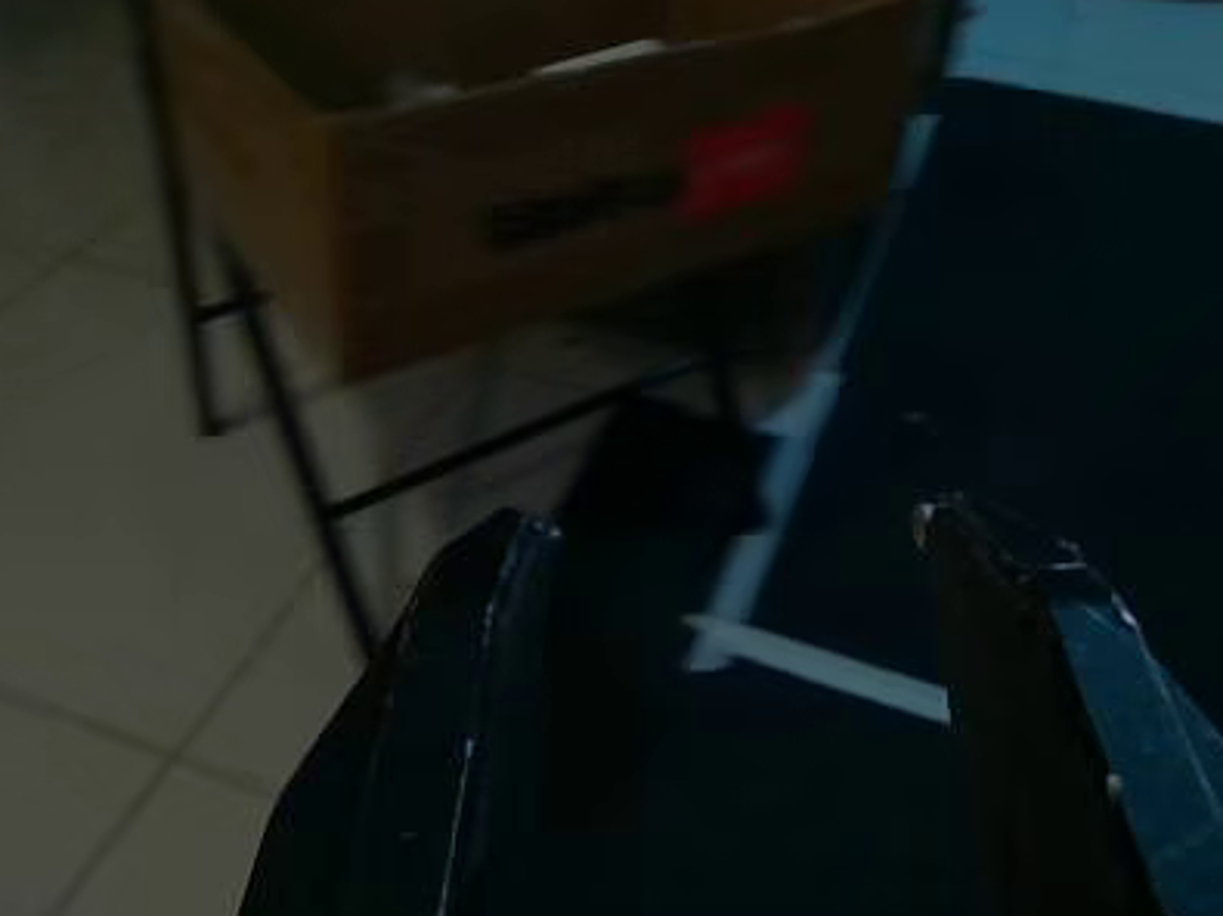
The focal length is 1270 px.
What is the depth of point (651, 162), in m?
0.78
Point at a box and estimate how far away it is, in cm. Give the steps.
Position in the image: (630, 168)
Edge pixels: (190, 169), (922, 10)
Span in pixels = √((922 - 190)² + (169 - 10)²) = 749 px
Real span ≈ 49.6 cm
Depth = focal length × real span / span in pixels = 1270 × 49.6 / 749 = 84.1 cm
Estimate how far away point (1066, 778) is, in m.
0.08
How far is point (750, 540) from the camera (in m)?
1.17
